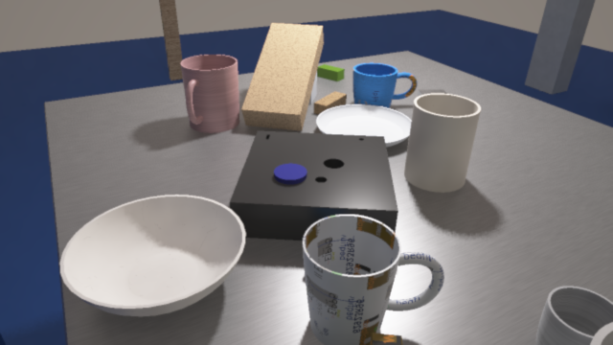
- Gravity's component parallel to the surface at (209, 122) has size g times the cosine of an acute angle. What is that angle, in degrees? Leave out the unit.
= 2
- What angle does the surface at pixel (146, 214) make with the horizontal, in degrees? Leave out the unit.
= 58
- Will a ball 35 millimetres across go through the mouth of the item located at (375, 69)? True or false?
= true
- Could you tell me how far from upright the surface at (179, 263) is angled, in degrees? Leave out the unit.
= 90
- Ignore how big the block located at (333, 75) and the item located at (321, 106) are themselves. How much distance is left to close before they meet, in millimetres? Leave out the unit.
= 117
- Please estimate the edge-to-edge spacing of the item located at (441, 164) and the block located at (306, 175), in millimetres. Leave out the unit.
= 30
